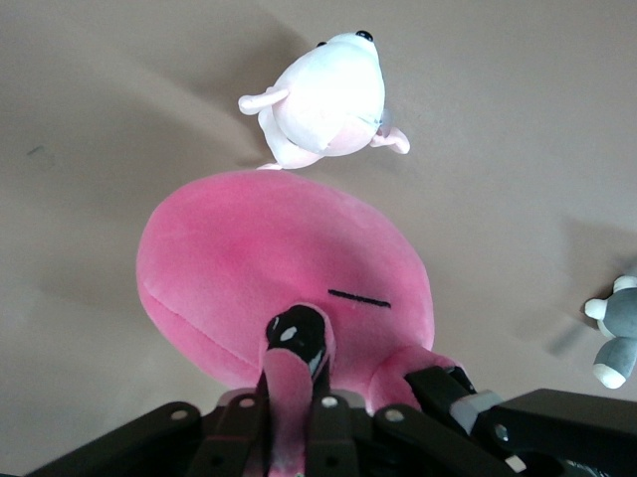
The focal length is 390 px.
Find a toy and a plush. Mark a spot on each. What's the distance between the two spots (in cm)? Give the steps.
Toy: at (615, 312), depth ≈ 71.1 cm
Plush: at (321, 109), depth ≈ 32.3 cm
Gap across the image ≈ 59.7 cm
Depth gap = 71.1 - 32.3 = 38.8 cm
Total distance = √(gap across the image² + depth gap²) = √(59.7² + 38.8²) = 71.2 cm
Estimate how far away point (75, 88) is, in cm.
40.9
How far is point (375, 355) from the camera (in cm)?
17.0
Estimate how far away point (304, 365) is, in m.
0.131
